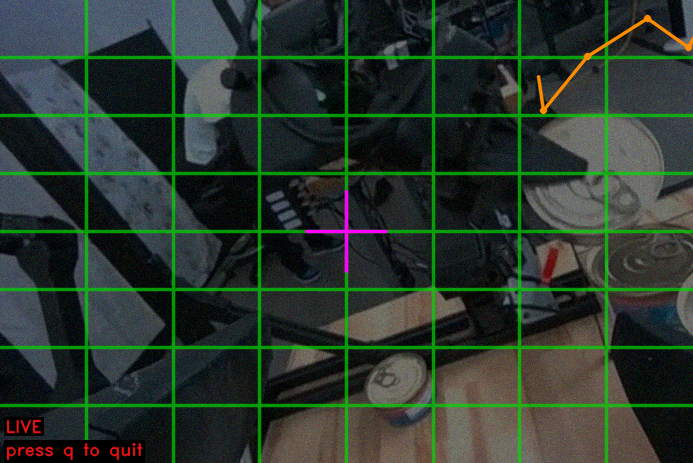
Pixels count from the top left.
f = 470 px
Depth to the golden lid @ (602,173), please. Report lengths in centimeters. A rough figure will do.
30
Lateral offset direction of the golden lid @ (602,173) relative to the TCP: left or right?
right
